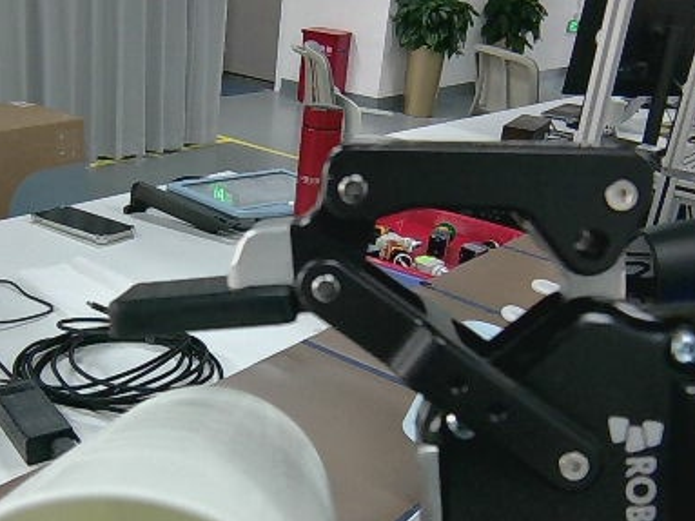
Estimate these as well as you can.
> depth of point (x=683, y=391)
158 millimeters.
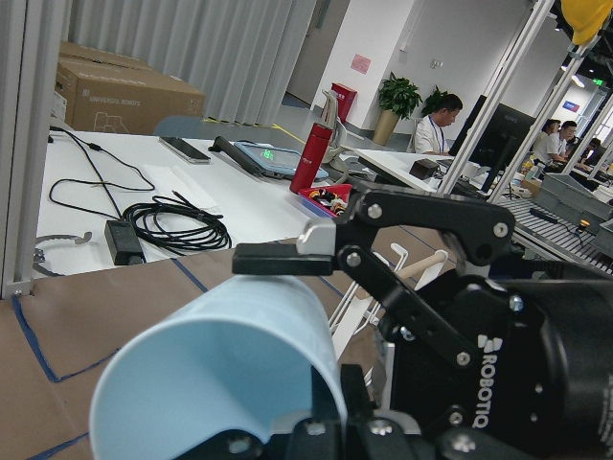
> depth of point (x=175, y=445)
161 millimeters.
